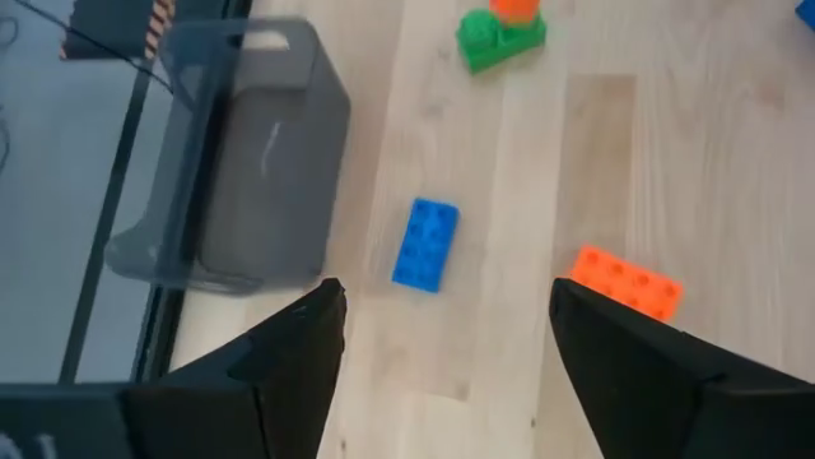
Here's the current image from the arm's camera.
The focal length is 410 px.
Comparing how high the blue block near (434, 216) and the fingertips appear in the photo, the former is higher.
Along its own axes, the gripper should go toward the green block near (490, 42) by 5 centimetres to the right and 8 centimetres up.
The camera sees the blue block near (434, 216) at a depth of 29 centimetres.
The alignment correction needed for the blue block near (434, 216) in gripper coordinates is 1 centimetre to the right and 3 centimetres down.
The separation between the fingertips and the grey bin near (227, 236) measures 30 centimetres.
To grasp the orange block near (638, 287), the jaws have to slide right.
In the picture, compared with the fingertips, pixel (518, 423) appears lower.
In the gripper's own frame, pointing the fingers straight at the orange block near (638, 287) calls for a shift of 13 centimetres to the right and 6 centimetres down.
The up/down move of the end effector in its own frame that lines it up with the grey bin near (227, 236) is 7 centimetres down.
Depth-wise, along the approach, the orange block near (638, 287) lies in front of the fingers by 13 centimetres.
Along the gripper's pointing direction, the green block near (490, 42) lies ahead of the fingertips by 24 centimetres.
